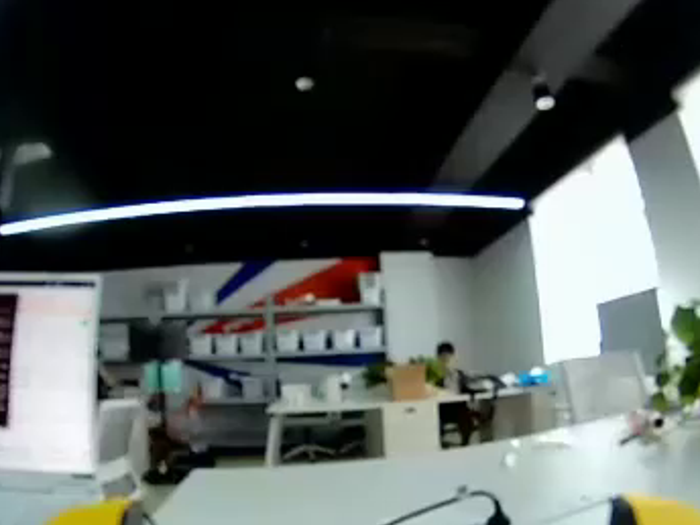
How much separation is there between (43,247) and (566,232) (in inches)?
241.21

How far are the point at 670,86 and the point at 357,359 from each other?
4.27m

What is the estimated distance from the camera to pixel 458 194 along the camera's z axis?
3.99 meters

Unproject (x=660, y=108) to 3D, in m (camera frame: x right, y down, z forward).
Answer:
(2.089, -1.147, 2.224)

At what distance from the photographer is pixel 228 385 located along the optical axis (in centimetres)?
483.2

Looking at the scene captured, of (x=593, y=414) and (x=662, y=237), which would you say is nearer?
(x=593, y=414)

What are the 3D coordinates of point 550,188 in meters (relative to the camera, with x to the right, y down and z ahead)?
(1.946, -0.776, 3.819)

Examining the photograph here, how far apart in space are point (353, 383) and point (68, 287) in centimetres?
324.6

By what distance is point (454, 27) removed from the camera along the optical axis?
216.6 centimetres

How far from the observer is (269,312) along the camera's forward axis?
4.94 meters

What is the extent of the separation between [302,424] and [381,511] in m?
3.84

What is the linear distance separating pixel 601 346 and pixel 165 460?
3824 mm

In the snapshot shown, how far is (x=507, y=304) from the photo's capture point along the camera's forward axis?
468.3cm

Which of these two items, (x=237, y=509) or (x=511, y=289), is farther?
(x=511, y=289)

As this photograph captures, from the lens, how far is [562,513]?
0.48 meters

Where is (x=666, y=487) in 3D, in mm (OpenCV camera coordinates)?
(504, 344, 465)

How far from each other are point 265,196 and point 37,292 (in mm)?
3330

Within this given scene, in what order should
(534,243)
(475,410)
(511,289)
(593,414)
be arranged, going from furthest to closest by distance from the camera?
1. (511,289)
2. (534,243)
3. (475,410)
4. (593,414)

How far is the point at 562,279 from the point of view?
145.85 inches

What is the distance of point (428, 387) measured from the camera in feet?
9.80

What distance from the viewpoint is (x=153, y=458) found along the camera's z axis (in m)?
3.51

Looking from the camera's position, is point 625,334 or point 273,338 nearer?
point 625,334

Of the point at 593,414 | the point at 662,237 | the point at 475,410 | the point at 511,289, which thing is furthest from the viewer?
the point at 511,289
